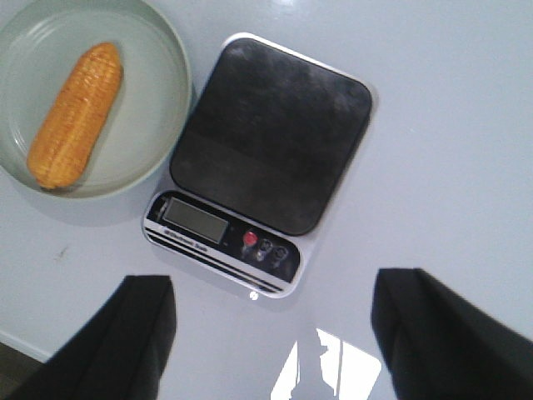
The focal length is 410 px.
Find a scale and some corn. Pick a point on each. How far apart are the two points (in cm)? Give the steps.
Scale: at (272, 133), depth ≈ 34.1 cm
Corn: at (62, 146), depth ≈ 34.7 cm
Gap in the image plane ≈ 17.7 cm
Depth gap = 34.7 - 34.1 = 0.6 cm
Straight-line distance = sqrt(gap in the image plane^2 + depth gap^2) = sqrt(17.7^2 + 0.6^2) = 17.7 cm
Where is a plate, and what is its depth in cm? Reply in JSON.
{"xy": [47, 37], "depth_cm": 38.7}
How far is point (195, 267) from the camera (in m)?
0.379
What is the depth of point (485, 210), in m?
0.365
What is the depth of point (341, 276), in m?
0.370
